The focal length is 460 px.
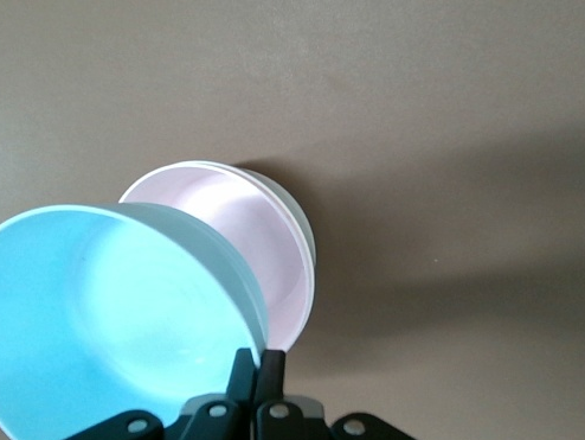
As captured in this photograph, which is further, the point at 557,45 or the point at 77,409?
the point at 557,45

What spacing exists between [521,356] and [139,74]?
278mm

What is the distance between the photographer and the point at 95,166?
308 mm

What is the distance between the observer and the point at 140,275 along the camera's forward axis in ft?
0.639

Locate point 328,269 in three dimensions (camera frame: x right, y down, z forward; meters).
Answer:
(0.022, 0.030, 0.275)

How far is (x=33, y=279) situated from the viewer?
182 millimetres

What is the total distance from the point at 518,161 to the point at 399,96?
68mm

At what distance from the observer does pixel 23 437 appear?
0.170 meters

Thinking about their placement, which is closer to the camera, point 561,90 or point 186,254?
point 186,254

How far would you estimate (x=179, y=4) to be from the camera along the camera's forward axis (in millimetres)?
262

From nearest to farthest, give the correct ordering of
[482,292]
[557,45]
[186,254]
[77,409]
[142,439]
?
1. [142,439]
2. [186,254]
3. [77,409]
4. [557,45]
5. [482,292]

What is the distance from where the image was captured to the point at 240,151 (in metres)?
0.273

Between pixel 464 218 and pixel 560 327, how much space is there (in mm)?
77

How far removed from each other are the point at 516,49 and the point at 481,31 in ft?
0.062

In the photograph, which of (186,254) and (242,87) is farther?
(242,87)

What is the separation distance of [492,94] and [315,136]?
0.305 feet

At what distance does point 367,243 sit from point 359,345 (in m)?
0.066

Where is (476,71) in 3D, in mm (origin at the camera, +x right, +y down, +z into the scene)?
(91, -73, 224)

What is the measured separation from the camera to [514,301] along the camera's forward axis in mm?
246

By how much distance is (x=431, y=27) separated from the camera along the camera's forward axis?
225 millimetres

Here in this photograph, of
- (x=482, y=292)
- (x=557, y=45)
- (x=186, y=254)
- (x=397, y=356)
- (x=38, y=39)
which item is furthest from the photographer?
(x=38, y=39)

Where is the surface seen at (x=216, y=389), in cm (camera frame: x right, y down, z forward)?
(-3.3, 7.3, 19.7)

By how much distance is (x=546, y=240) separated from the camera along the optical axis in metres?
0.234
